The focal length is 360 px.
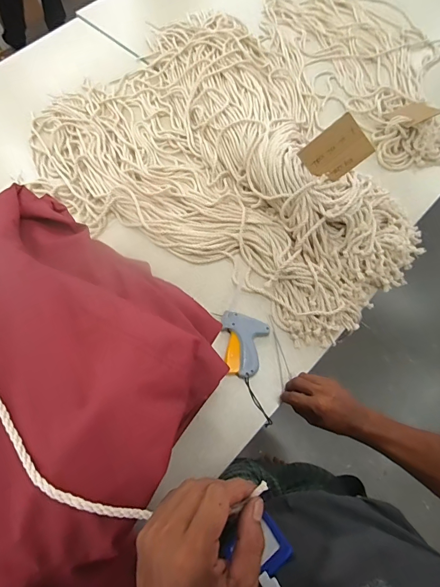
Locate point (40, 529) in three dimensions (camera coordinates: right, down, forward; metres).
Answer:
(-0.149, 0.196, 0.295)

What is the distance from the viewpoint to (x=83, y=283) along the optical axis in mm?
371

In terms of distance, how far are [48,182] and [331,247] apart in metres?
0.654

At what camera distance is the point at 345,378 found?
1530mm

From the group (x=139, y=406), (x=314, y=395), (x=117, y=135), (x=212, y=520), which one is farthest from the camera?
(x=117, y=135)

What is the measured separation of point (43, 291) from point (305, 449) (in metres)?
1.240

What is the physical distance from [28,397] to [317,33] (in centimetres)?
119.1

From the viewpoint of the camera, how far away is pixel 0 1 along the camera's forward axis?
182.8 cm

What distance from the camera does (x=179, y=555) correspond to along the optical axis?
23.3cm

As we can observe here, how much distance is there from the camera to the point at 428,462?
0.458 metres

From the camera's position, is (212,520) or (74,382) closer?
(212,520)

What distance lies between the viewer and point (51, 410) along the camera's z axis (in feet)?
1.056

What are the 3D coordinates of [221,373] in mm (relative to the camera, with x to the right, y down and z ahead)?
(2, 92, 408)

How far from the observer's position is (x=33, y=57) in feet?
4.387

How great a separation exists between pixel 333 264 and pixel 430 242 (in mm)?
1520

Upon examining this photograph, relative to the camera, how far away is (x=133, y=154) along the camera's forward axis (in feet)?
2.791

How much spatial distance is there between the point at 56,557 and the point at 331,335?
0.549 m

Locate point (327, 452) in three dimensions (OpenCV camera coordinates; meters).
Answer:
(0.397, 0.590, 1.319)

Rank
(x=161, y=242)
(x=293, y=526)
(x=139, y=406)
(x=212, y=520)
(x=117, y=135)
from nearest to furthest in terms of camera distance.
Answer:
(x=212, y=520), (x=139, y=406), (x=293, y=526), (x=161, y=242), (x=117, y=135)

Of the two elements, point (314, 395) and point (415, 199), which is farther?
point (415, 199)

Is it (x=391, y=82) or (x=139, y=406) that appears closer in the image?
(x=139, y=406)

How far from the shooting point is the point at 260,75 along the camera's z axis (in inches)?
36.51

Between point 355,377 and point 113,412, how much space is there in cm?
140.9
